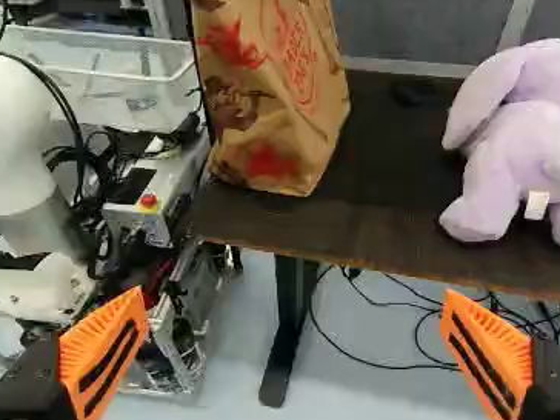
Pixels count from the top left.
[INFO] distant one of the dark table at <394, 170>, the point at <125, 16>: point at <125, 16>
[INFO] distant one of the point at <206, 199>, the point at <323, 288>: point at <323, 288>
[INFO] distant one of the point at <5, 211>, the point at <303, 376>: point at <303, 376>
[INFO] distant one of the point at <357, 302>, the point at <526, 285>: point at <357, 302>
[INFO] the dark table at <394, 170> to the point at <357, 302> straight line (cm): 64.1
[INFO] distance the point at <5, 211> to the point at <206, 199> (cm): 26.1
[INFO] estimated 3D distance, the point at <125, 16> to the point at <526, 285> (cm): 325.6
